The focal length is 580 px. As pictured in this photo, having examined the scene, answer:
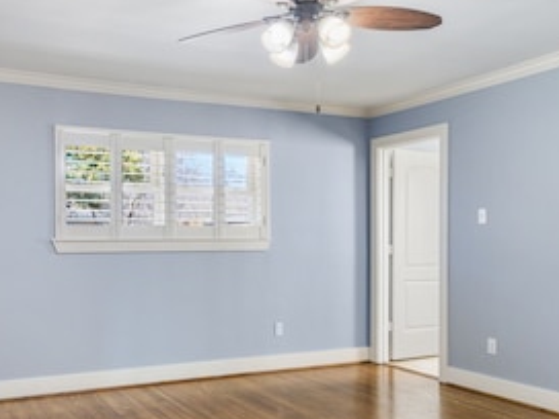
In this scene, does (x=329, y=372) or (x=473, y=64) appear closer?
(x=473, y=64)

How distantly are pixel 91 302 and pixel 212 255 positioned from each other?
118 centimetres

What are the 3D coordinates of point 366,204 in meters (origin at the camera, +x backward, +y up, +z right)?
(-6.14, 0.04, 0.84)

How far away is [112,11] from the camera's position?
3275 millimetres

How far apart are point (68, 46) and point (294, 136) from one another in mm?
2508

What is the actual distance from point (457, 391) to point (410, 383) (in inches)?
16.2

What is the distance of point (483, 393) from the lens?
4928mm

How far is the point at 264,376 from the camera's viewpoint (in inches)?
208

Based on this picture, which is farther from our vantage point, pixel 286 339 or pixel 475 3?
pixel 286 339

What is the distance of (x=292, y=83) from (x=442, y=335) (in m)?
2.52

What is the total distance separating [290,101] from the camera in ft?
18.7

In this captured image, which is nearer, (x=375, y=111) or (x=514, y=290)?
(x=514, y=290)

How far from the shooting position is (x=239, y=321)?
5325 millimetres

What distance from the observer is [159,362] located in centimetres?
488

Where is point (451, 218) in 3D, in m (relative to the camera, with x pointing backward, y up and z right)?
(-5.31, -0.09, 1.43)

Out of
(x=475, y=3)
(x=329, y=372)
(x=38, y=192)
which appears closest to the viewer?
(x=475, y=3)

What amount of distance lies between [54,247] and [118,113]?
4.08 feet

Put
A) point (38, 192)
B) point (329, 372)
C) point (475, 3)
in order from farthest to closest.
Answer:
point (329, 372) > point (38, 192) > point (475, 3)

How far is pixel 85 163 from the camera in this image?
4581 mm

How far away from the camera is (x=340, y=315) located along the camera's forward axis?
19.4 ft

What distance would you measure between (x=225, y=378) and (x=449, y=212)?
244cm

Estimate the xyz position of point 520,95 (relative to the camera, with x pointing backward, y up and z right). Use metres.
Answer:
(-4.80, 0.86, 1.79)

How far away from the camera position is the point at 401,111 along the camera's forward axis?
586 cm
